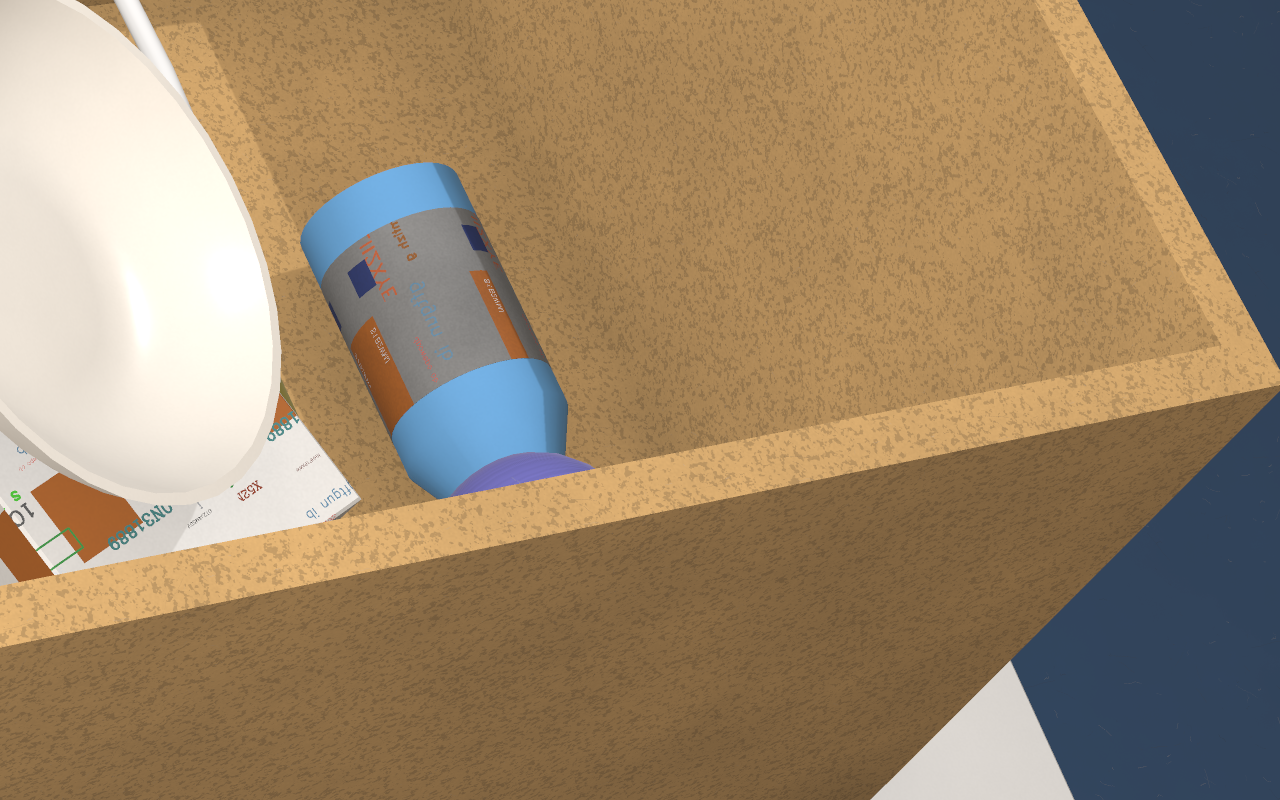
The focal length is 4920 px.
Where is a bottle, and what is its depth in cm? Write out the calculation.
Location: (434, 325)
Edge pixels: (366, 179), (497, 459)
Size in pixels = sqrt((497 - 366)^2 + (459 - 179)^2) = 309 px
Real size ≈ 8.8 cm
Depth = focal length * real size / size in pixels = 4920 * 8.8 / 309 = 140.1 cm
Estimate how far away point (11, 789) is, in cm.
107.2
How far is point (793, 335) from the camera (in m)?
1.340
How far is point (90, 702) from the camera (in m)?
1.047
